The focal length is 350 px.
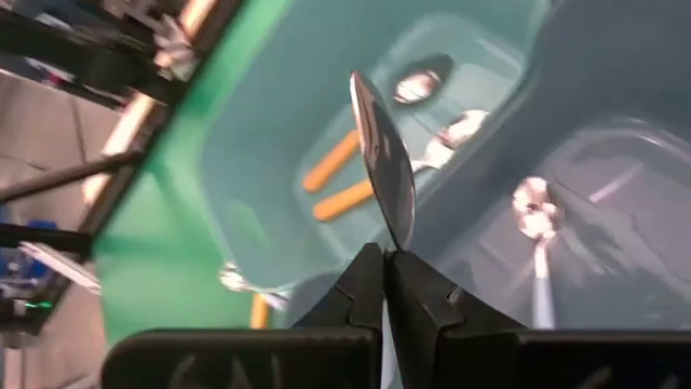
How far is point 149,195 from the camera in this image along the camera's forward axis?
0.600 metres

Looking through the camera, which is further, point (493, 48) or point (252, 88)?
point (252, 88)

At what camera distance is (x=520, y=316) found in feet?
0.774

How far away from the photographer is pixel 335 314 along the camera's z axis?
6.2cm

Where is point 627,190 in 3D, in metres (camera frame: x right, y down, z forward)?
(0.174, -0.005, 0.215)

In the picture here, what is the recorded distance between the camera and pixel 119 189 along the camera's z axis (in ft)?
2.139

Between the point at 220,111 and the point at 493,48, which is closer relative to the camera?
the point at 493,48

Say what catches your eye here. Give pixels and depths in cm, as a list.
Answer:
- spoon (384, 162): 9.5 cm

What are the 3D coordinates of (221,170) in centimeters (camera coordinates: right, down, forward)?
(-11.8, -2.6, 32.5)

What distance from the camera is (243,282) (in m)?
0.242

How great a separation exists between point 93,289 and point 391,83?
0.658 meters

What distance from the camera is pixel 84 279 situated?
0.638 metres

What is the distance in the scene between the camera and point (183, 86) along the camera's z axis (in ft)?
1.956

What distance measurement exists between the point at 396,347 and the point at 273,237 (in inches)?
9.21

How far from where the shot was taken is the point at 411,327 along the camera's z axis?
0.244 feet

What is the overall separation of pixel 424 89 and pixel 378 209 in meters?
0.117

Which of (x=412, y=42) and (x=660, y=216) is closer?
(x=660, y=216)

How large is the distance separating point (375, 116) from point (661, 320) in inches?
8.53
